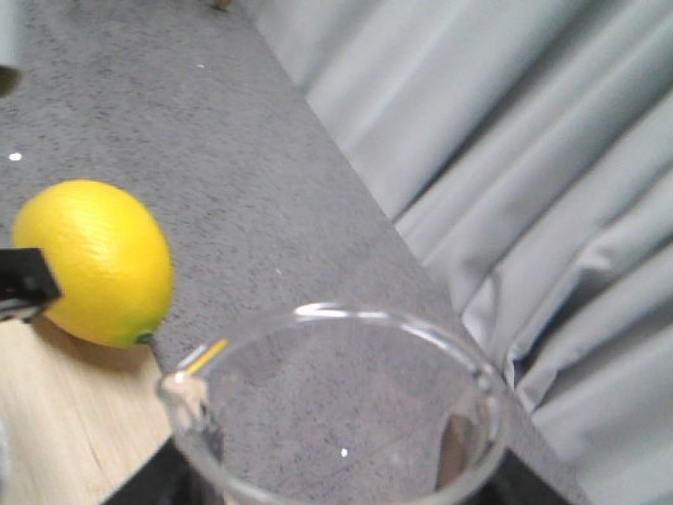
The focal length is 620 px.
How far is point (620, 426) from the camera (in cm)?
51.8
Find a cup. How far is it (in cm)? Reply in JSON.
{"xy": [341, 431], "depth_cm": 12.1}
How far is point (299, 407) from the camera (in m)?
0.120
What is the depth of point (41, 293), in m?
0.190
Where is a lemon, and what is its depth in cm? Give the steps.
Pixel: (103, 244)
Edges: (63, 182), (135, 342)
Size in the image = sqrt((135 - 63)^2 + (342 - 182)^2) = 175 px
True size ≈ 8.0 cm
Depth = focal length * true size / size in the image = 620 * 8.0 / 175 = 28.3 cm
